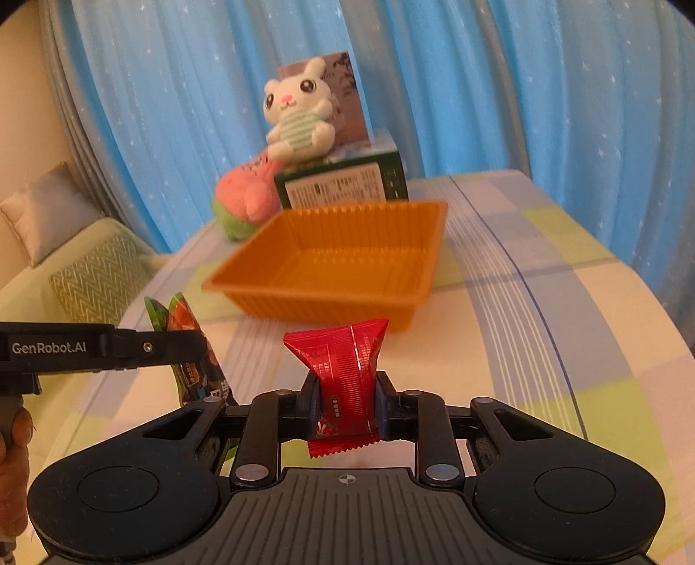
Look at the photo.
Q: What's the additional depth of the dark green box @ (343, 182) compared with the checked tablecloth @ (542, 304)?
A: 16.9 centimetres behind.
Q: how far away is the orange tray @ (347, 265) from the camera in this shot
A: It's 45.5 centimetres away.
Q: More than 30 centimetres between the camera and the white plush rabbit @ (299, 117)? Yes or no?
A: Yes
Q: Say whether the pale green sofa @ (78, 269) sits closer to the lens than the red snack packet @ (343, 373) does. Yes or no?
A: No
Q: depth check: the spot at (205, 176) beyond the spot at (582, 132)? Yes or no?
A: Yes
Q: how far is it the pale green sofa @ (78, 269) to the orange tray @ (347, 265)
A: The distance is about 114.7 centimetres.
